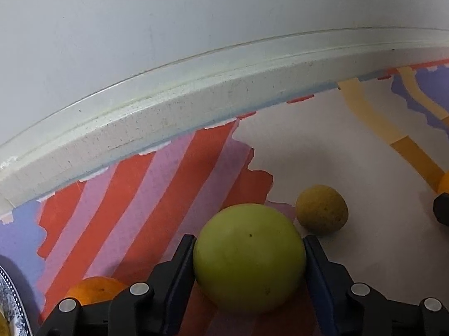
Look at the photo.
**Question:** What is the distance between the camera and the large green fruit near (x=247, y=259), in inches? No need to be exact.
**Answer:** It's 3in away.

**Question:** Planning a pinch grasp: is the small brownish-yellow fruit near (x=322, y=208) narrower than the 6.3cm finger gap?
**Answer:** Yes

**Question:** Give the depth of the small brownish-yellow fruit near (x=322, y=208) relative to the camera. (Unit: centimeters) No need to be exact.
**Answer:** Somewhere near 12cm.

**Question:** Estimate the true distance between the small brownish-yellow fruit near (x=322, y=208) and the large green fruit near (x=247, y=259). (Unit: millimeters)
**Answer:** roughly 54mm

